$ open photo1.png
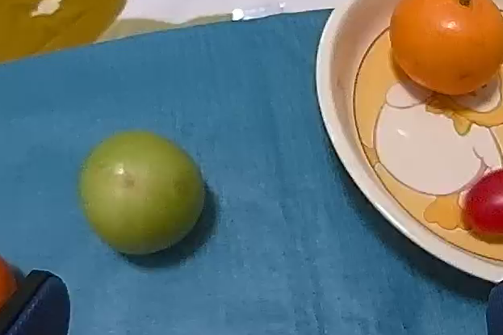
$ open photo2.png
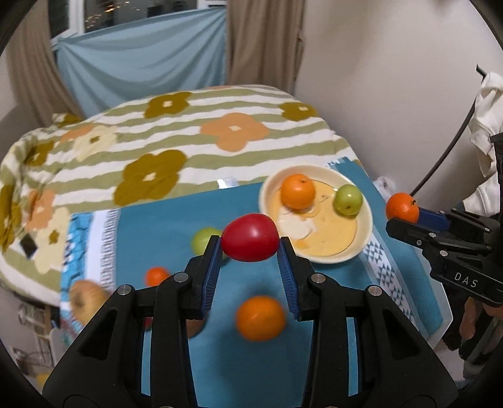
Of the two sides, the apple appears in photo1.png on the left.
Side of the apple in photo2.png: right.
